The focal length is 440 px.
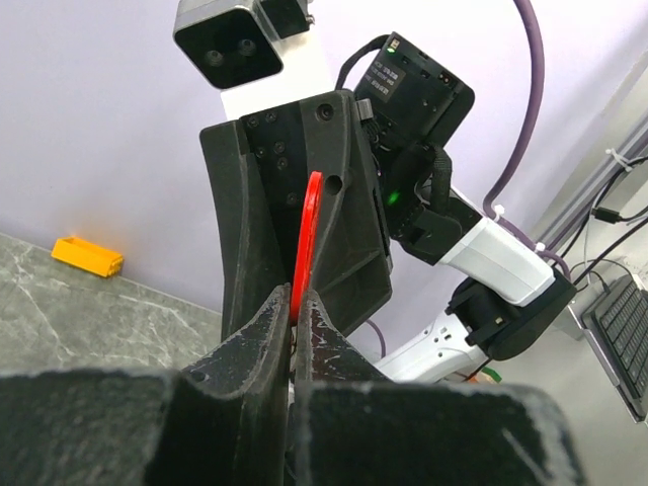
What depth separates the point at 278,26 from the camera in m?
0.202

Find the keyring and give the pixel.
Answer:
(306, 238)

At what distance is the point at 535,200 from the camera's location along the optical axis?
2.506ft

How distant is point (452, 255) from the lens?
1.255 feet

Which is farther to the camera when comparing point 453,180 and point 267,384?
point 453,180

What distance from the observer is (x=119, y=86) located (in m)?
0.645

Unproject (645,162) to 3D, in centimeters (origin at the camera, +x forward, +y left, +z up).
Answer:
(63.2, -46.3, 11.6)

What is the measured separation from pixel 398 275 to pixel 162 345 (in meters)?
0.427

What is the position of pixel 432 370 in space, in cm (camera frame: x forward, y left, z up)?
(52.3, -13.0, -15.2)

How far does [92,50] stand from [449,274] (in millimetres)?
679

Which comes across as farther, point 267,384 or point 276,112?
point 276,112

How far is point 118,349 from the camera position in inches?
26.25

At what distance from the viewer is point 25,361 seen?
0.590 m

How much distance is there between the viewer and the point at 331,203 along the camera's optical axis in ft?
0.602

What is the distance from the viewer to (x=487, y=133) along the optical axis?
2.245 ft

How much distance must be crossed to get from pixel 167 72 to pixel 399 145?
48.3 cm

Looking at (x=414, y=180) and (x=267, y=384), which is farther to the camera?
(x=414, y=180)

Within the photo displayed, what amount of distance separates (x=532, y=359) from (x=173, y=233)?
0.910 meters
